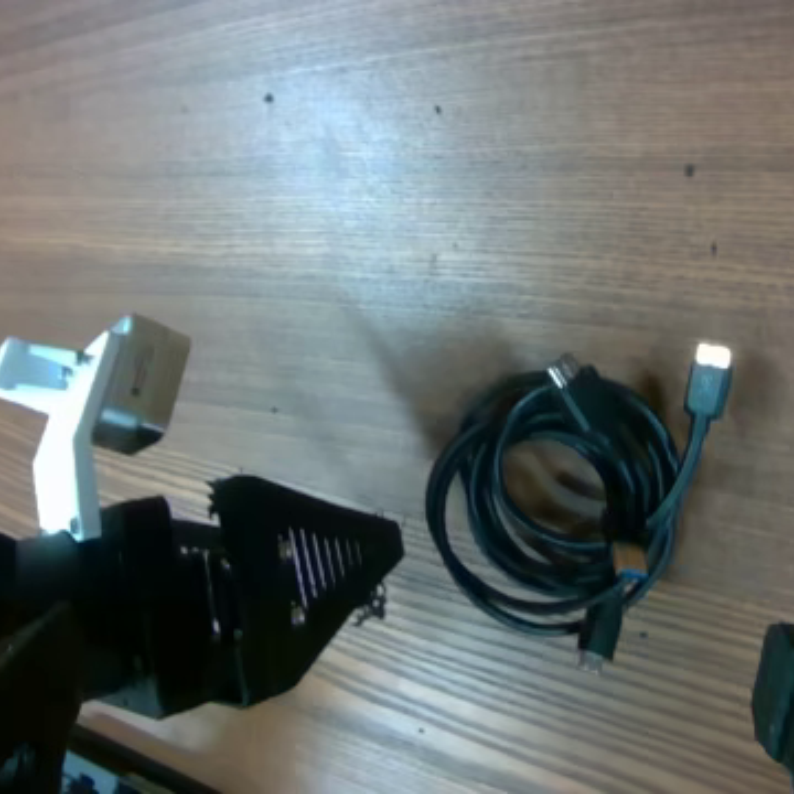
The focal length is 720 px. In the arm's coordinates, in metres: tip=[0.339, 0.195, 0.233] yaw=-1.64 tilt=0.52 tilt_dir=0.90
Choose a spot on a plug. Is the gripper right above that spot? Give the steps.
Plug: pixel (709, 382)
Where the gripper would land: (667, 405)
Error right in the picture ≈ 0.018 m
Error up in the picture ≈ 0.014 m
Picture right, in the arm's axes = (cos(yaw), sin(yaw)) = (cos(-1.64), sin(-1.64)) = (-0.069, -0.998)
Picture up, in the arm's axes = (-sin(yaw), cos(yaw)) = (0.998, -0.069)
Move = error right × picture right + error up × picture up = 0.018 × (-0.069, -0.998) + 0.014 × (0.998, -0.069) = (0.013, -0.019) m
New position = tip + move = (0.339, 0.195) + (0.013, -0.019) = (0.352, 0.176) m
Distance to move = √(0.013² + (-0.019)²) = 0.023 m
Lined up (within 0.02 m)? 0.023 ≥ 0.02, so no
